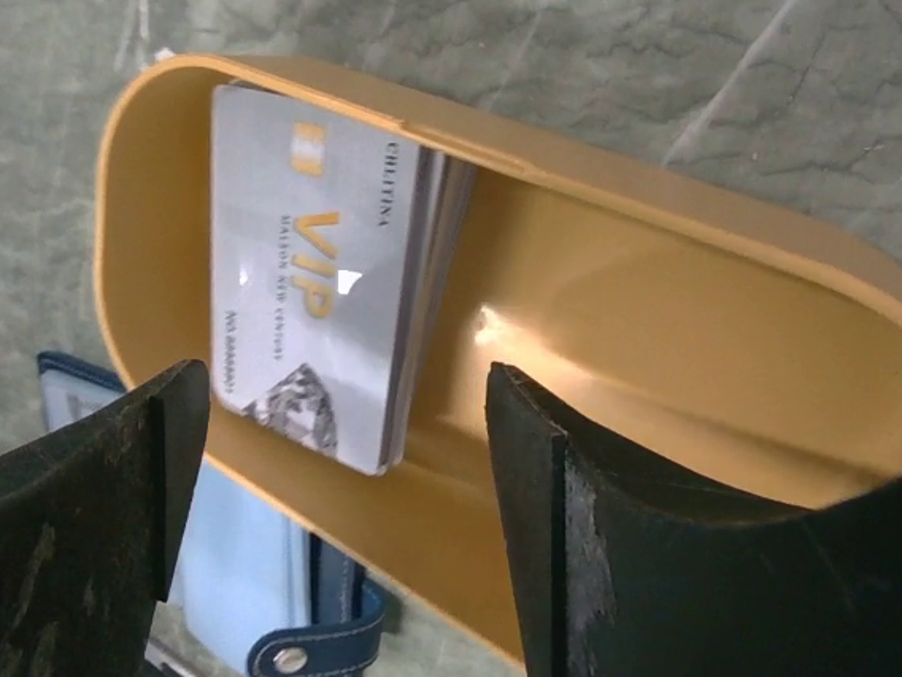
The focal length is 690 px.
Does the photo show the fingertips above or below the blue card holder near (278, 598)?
The fingertips appear above the blue card holder near (278, 598) in the photo.

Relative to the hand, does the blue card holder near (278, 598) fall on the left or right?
Confirmed: left.

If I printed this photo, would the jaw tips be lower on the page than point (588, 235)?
Yes.

